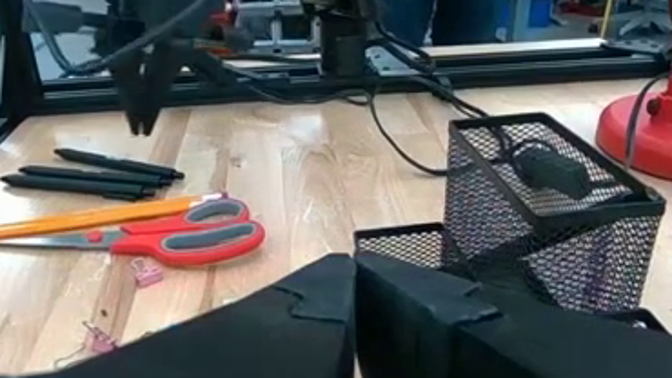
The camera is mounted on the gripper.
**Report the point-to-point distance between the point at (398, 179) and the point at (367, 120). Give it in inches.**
5.0in.

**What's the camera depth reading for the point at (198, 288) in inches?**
13.7in.

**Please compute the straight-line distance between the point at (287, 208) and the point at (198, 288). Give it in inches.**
4.2in.

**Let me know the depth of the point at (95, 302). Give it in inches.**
13.2in.

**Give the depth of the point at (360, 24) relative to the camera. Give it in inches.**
24.8in.

